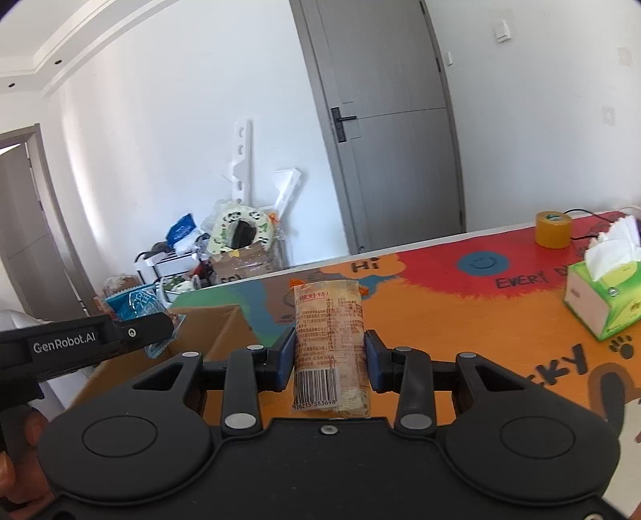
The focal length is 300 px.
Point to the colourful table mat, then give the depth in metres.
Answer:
(460, 312), 0.373 metres

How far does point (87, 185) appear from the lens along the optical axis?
1.876 meters

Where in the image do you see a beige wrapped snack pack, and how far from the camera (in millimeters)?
(329, 315), 132 millimeters

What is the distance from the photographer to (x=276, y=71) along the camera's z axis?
1.569 metres

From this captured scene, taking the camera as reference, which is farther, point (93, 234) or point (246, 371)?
point (93, 234)

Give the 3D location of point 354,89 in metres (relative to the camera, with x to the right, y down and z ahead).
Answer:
(0.154, -1.083, 1.616)

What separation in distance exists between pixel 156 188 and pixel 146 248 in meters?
0.521

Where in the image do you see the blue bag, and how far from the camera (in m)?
(136, 301), 0.173 m

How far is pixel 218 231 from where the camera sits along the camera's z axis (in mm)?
1659

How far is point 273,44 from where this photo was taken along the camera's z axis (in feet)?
4.872

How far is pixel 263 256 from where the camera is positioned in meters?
1.769

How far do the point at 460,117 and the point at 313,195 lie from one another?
1072 mm

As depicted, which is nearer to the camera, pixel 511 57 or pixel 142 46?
pixel 511 57

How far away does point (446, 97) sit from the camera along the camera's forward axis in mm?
1596

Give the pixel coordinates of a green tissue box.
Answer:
[604, 296]

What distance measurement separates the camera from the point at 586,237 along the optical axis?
0.447 metres

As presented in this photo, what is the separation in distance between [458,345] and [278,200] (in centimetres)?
165.5

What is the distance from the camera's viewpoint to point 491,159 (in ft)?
4.363

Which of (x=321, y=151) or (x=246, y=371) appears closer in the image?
(x=246, y=371)

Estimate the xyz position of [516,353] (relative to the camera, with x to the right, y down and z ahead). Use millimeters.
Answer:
(210, 100, 279)
